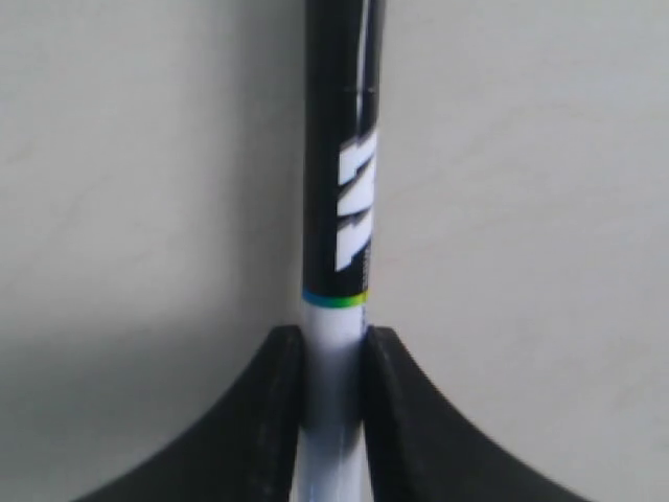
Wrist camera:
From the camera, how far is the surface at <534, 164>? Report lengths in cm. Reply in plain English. About 11.8 cm from the camera.
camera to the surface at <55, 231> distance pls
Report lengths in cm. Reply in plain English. Roughly 12.5 cm.
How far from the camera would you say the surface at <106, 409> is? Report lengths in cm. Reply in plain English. About 14.3 cm from the camera.
